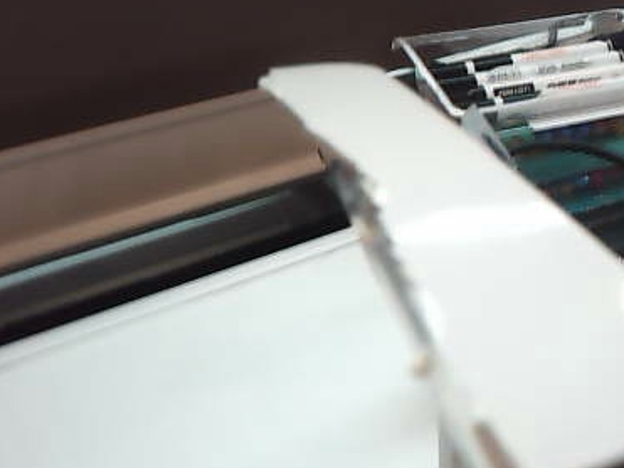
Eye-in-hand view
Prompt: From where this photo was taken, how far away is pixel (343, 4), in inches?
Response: 21.2 in

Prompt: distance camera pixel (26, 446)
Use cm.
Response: 37.9 cm

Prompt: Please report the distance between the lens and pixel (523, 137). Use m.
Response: 0.458 m

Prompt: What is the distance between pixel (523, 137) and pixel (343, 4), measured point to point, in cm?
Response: 16.9 cm

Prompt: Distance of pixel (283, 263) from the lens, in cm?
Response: 46.4 cm

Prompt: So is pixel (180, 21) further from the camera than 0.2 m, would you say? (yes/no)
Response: yes

